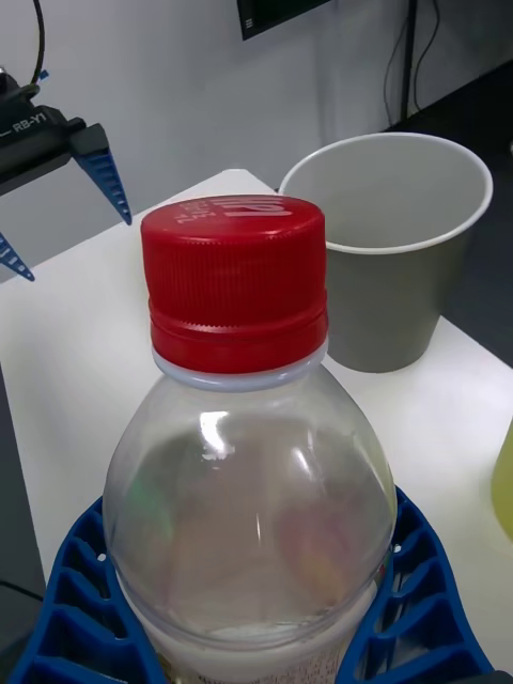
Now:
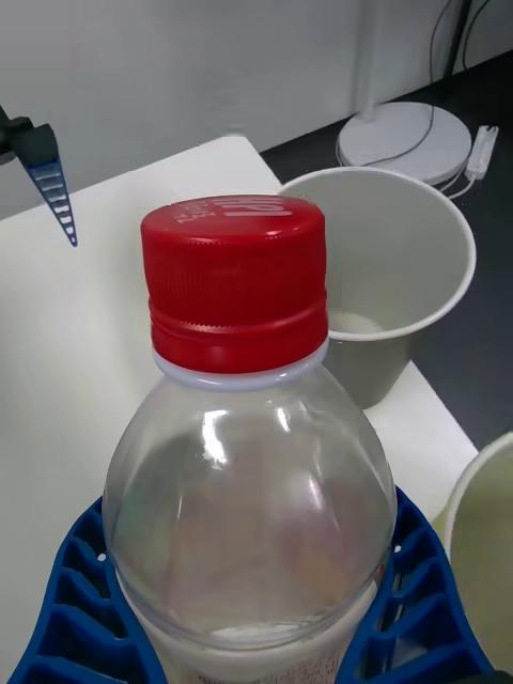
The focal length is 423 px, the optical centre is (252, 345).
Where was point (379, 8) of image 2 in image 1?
[335, 64]
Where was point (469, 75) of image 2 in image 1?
[424, 114]
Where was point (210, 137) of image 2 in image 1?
hidden
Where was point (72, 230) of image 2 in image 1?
[125, 207]
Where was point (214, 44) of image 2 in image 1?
[194, 109]
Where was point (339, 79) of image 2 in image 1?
[308, 128]
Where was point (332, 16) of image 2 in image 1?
[295, 75]
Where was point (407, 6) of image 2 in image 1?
[359, 61]
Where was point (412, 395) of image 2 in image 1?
[449, 346]
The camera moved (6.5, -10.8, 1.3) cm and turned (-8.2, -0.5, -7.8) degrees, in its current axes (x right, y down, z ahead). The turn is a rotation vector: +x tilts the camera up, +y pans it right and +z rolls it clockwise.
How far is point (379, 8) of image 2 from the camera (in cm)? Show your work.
Same point in image 1: (335, 64)
Lens distortion: too large to triangulate
Estimated depth ≈ 166.5 cm
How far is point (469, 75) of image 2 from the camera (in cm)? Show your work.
Same point in image 1: (424, 114)
Lens distortion: too large to triangulate
Estimated depth ≈ 217.9 cm
